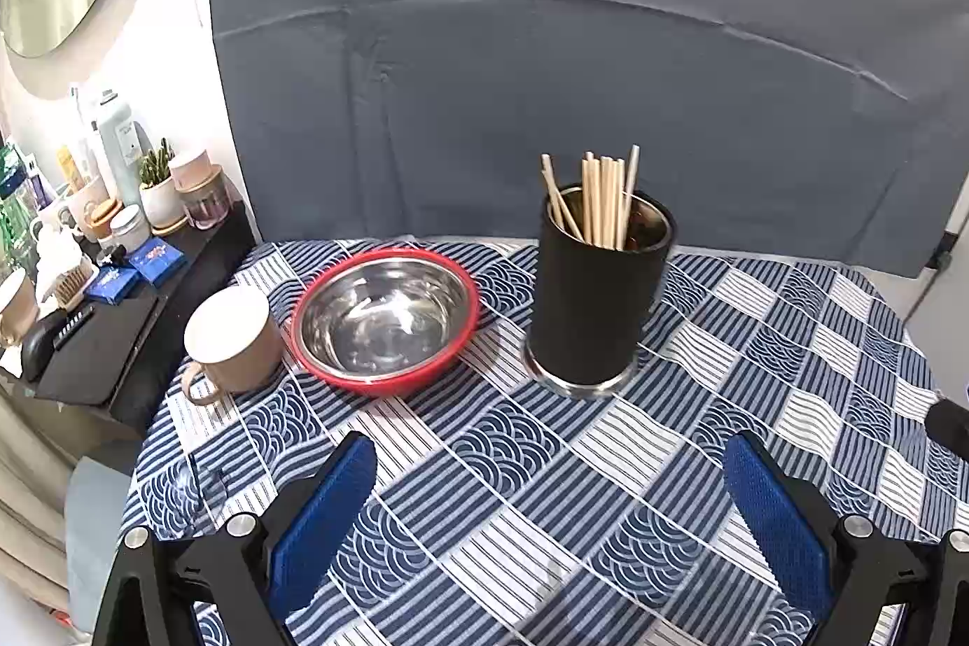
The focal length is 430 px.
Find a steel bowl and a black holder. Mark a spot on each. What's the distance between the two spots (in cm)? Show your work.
Steel bowl: pixel (383, 320), depth: about 41.6 cm
Black holder: pixel (593, 295), depth: about 32.4 cm
Offset across the image: about 20.2 cm
Depth offset = 41.6 - 32.4 = 9.2 cm
Distance = sqrt(offset across the image^2 + depth offset^2) = sqrt(20.2^2 + 9.2^2) = 22.2 cm
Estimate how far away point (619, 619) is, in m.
0.25
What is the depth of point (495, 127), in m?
0.45
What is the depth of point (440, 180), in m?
0.49
